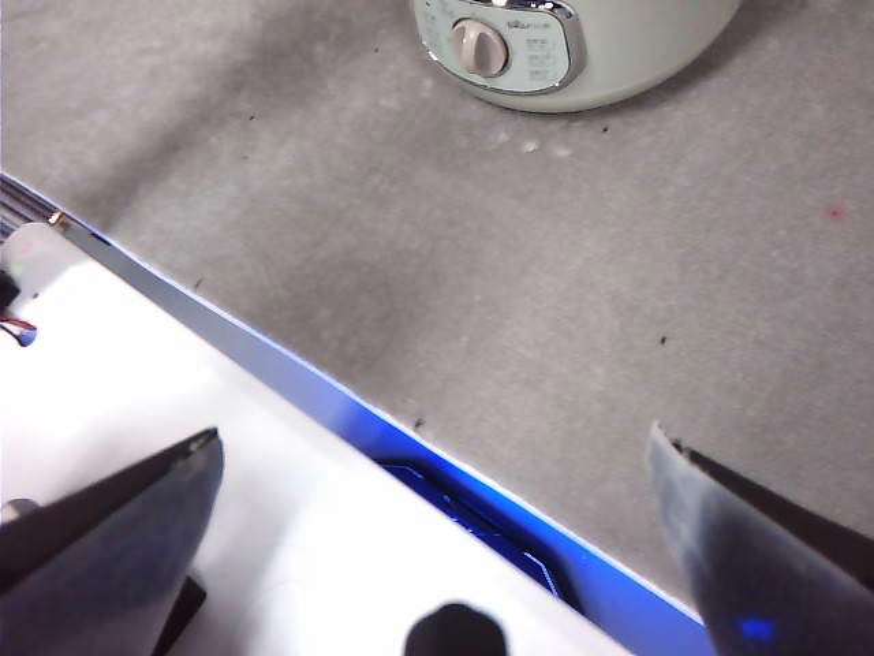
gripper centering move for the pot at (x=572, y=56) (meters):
right 0.077, then up 0.089
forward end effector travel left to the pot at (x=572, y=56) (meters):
0.293
